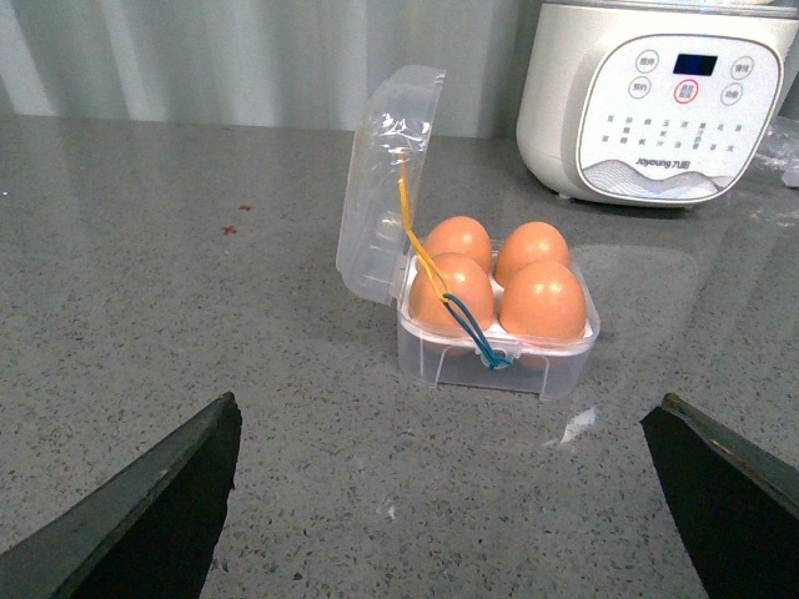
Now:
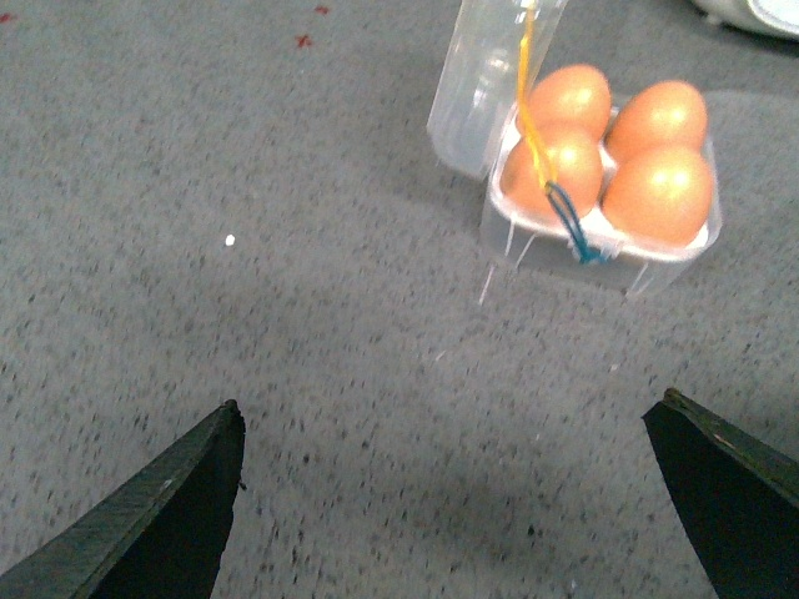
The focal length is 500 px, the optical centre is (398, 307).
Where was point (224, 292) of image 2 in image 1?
[143, 440]
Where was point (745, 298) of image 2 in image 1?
[645, 390]
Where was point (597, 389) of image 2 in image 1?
[530, 485]
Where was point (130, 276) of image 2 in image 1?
[38, 437]
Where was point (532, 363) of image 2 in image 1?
[463, 469]
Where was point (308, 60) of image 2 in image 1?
[233, 243]
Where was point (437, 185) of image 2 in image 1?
[355, 327]
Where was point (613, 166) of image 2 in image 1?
[502, 289]
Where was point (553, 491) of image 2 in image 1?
[506, 595]
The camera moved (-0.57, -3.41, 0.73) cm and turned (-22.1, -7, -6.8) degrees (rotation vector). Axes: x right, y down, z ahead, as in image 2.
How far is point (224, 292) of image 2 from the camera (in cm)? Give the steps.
Same point in image 1: (143, 440)
Lens distortion: small
With the camera's turn undone = (143, 440) rotated by (22.1, 7, 6.8) degrees = (218, 217)
Parallax in y = 217 − 292 = -75 px
Pixels from centre = 217 − 307 = -90 px
Depth = (focal length × move down − pixels from centre × move ahead) / parallax = (500 × (-3.41) − (-90) × 0.73) / (-75) = (-1705 − (-65.7)) / (-75) = -1639.3 / (-75) = 21.9 cm
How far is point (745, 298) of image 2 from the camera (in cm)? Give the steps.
Same point in image 1: (645, 390)
Lens distortion: small
With the camera's turn undone = (645, 390) rotated by (22.1, 7, 6.8) degrees = (726, 229)
Parallax in y = 229 − 298 = -69 px
Pixels from centre = 229 − 307 = -78 px
Depth = (focal length × move down − pixels from centre × move ahead) / parallax = (500 × (-3.41) − (-78) × 0.73) / (-69) = (-1705 − (-56.94)) / (-69) = -1648.06 / (-69) = 23.9 cm
